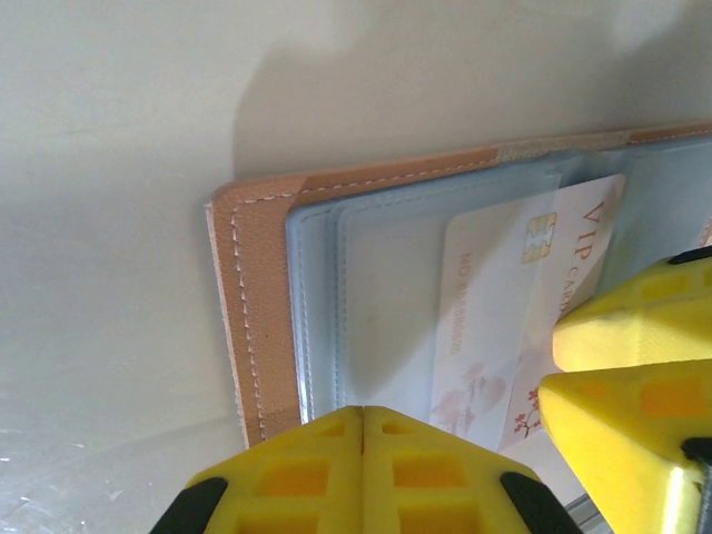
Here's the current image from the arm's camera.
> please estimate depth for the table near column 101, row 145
Roughly 6.1 centimeters from the viewpoint.
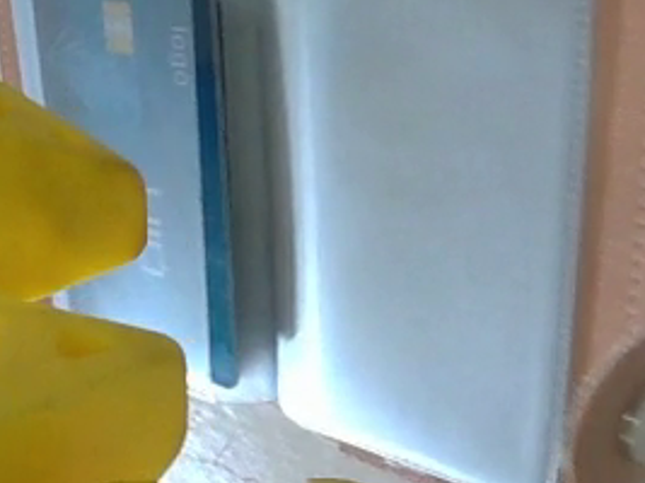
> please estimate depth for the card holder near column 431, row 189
Roughly 16.2 centimeters from the viewpoint.
